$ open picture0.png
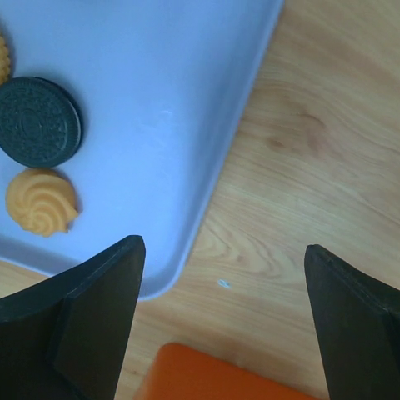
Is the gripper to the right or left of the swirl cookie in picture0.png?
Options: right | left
right
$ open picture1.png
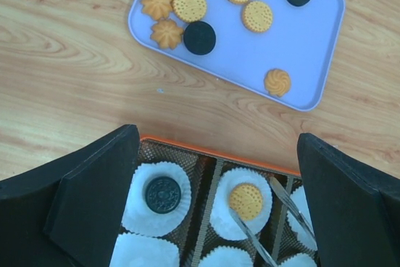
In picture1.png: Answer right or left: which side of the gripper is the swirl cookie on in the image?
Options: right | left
right
